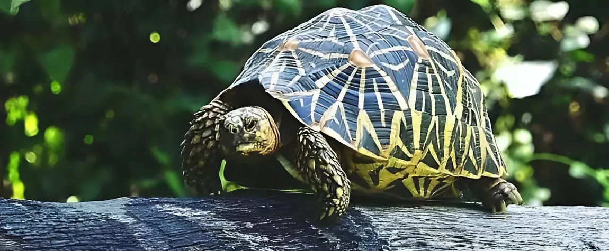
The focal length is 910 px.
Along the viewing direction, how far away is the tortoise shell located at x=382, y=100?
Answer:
62 cm.
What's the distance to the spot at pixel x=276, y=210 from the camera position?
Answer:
I'd say 60 cm.
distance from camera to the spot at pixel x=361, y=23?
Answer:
Close to 67 cm.
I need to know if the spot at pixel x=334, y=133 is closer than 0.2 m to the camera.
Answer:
no
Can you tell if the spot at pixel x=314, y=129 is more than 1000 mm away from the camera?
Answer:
no
